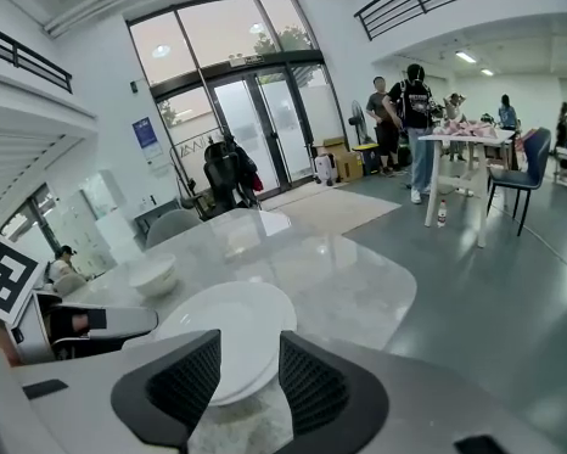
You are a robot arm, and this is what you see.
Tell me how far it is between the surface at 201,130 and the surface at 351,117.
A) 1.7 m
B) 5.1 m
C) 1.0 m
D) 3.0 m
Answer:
D)
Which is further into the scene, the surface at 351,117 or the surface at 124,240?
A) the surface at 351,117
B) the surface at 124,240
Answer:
A)
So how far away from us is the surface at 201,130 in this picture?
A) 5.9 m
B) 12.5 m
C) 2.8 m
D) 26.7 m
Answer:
C)
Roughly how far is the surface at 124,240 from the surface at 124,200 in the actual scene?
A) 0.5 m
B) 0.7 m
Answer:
B)
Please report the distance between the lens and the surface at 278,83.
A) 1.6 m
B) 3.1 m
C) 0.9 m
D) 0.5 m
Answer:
B)
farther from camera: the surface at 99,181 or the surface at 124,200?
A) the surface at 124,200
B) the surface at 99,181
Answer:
A)
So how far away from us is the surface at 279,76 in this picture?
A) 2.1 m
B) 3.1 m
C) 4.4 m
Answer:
B)
